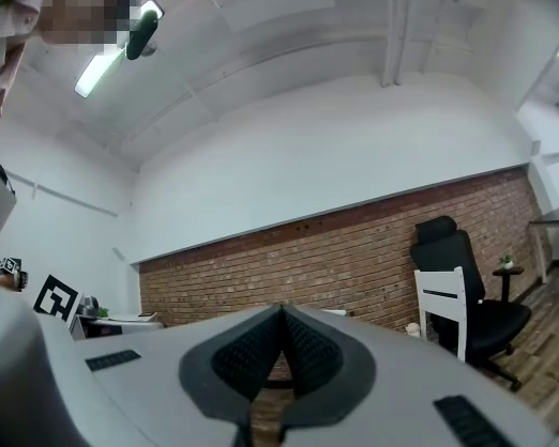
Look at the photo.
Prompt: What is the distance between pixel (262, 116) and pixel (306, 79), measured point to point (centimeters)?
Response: About 72.6 centimeters.

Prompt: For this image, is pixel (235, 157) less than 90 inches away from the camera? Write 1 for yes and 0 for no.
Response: 1

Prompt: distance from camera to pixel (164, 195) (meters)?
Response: It's about 1.835 meters away.

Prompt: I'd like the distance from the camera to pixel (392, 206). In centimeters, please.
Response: Roughly 116.6 centimeters.

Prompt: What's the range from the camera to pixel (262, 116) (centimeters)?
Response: 165.9 centimeters.

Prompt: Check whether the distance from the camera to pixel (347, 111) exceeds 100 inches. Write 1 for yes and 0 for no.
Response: 0

